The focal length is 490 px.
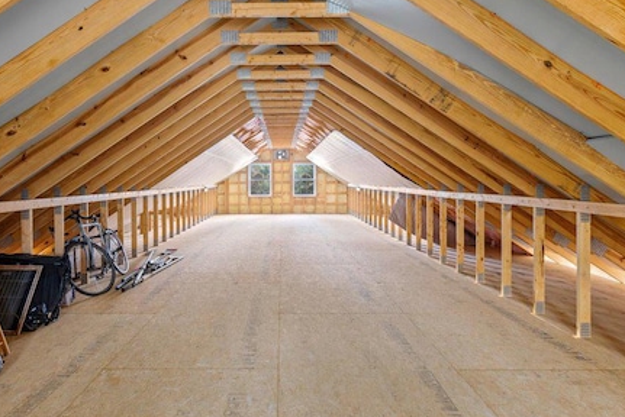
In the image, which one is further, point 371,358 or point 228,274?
point 228,274

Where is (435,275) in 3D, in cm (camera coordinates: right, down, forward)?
(145, 79, 601)

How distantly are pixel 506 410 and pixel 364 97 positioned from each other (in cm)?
404

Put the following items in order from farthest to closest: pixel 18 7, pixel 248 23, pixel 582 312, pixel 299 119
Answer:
pixel 299 119, pixel 248 23, pixel 582 312, pixel 18 7

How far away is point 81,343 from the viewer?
10.9ft

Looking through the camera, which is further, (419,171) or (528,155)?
(419,171)

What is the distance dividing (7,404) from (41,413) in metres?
0.24

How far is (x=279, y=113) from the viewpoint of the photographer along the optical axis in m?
8.88

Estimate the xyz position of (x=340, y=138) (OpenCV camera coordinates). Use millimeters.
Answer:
(564, -1503, 10366)

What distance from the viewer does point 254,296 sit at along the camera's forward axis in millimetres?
4707

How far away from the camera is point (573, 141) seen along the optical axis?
3370 mm

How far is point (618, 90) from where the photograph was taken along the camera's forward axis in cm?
264

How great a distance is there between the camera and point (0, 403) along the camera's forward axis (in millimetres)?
2406

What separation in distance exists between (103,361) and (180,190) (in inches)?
304

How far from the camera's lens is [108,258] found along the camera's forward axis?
4.97m

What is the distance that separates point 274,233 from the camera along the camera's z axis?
10.3 m

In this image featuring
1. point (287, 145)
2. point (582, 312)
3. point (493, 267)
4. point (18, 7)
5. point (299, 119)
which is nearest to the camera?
point (18, 7)

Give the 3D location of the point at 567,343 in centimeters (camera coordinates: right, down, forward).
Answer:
(178, 94, 366)

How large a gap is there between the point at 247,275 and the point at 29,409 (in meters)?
3.41

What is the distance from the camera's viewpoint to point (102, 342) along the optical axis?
335 centimetres

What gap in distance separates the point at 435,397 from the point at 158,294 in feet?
9.92

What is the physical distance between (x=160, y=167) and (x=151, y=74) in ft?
12.8

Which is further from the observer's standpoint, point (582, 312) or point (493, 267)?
point (493, 267)
